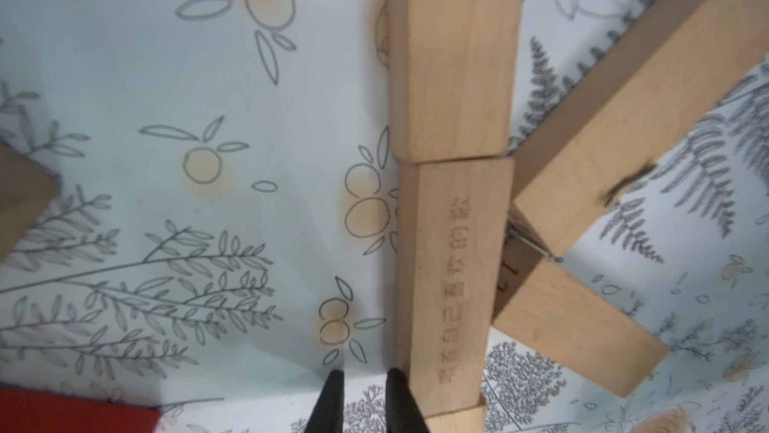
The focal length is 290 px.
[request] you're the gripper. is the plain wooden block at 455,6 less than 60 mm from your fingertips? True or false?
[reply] false
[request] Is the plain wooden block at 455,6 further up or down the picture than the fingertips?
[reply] up
